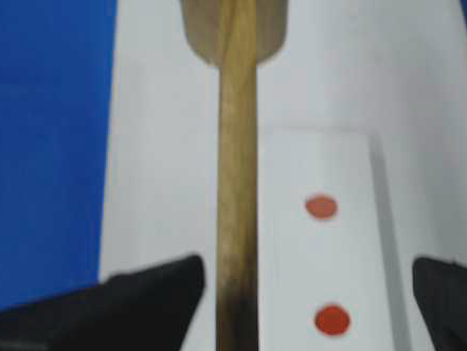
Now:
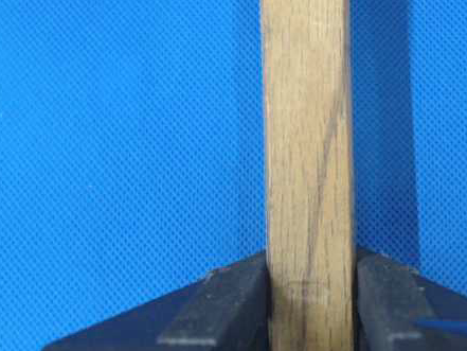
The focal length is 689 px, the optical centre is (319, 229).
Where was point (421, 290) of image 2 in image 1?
on the gripper
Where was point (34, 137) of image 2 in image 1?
out of view
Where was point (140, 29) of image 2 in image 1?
out of view
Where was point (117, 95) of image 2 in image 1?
out of view
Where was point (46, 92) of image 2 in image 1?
out of view
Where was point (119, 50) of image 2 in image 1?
out of view
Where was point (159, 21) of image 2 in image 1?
out of view
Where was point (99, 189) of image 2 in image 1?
out of view
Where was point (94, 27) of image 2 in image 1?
out of view
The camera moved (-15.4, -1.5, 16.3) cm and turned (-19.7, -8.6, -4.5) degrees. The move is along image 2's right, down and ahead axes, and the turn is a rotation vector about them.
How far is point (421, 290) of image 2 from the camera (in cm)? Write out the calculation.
In image 1: it moves with the camera, so can't triangulate
Depth by eye ≈ 11.0 cm
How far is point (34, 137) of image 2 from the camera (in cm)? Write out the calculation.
In image 1: out of view, so can't triangulate
Depth by eye ≈ 16.6 cm
